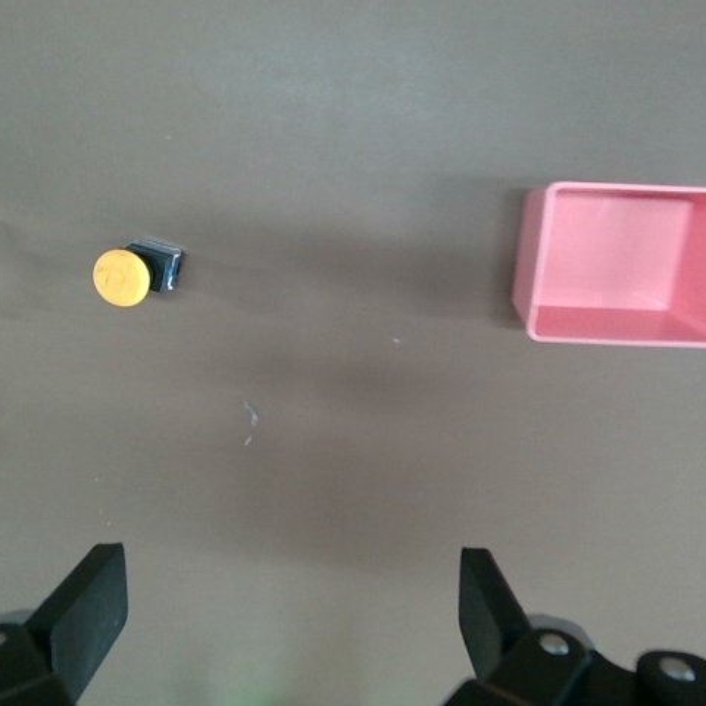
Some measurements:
1. Along the gripper's forward direction, how far do the fingertips have left to the yellow button?
About 23.4 centimetres
2. State the gripper-frame displacement from the fingertips to the pink-red box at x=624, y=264.
Right 24.5 centimetres; up 9.9 centimetres; forward 30.2 centimetres
3. alignment move for the yellow button?
Left 13.2 centimetres; up 8.9 centimetres
